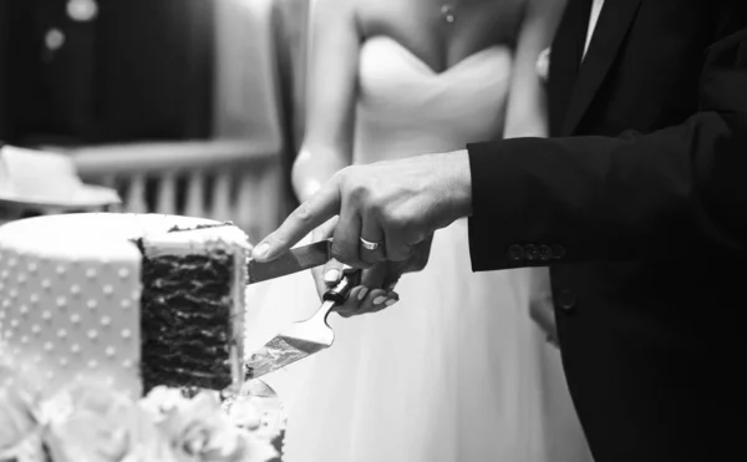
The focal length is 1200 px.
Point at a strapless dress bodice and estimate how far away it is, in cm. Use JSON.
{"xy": [426, 101], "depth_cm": 212.4}
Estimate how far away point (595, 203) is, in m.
1.436
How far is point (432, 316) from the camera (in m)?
2.025
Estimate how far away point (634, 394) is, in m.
1.616
